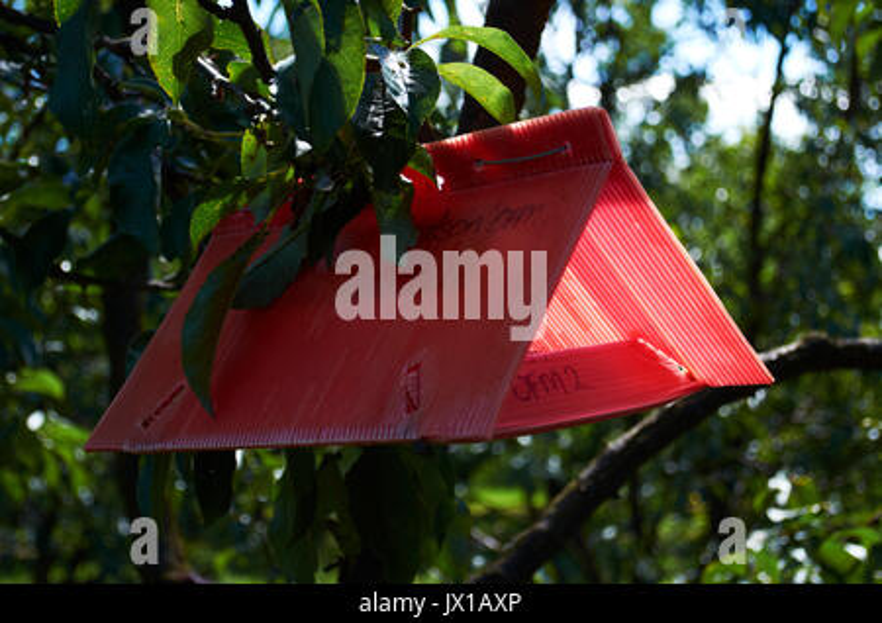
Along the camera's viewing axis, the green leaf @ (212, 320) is 0.76 m out.
